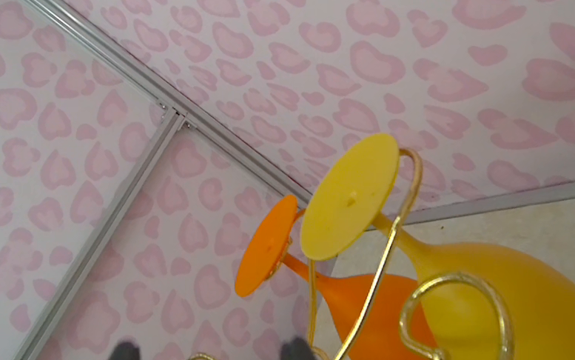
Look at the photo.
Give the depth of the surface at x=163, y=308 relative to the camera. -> Approximately 0.896 m.
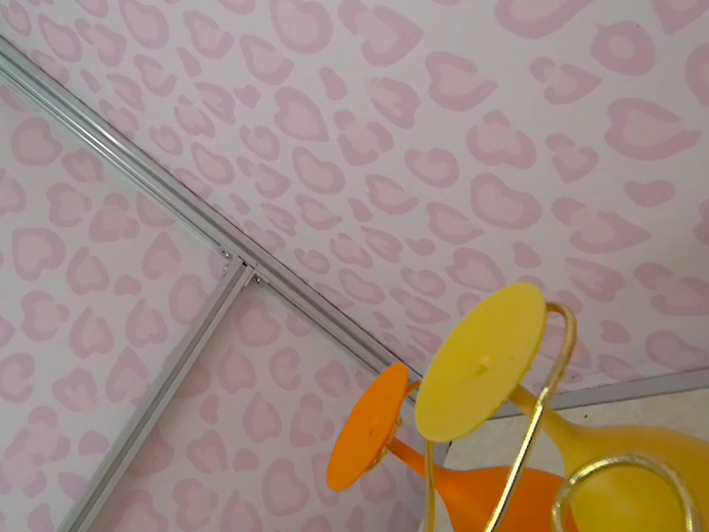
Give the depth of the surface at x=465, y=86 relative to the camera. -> Approximately 0.581 m.
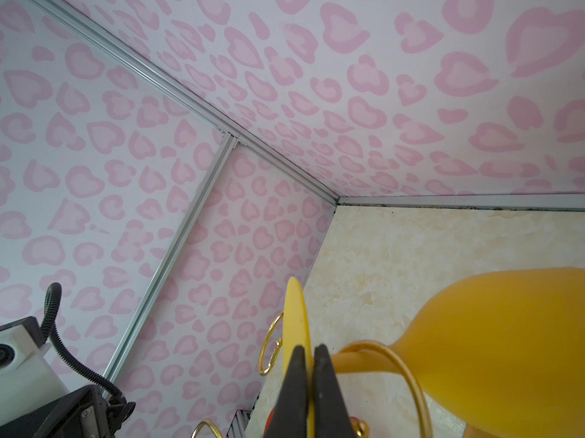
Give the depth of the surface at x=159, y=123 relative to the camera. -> Approximately 0.665 m.
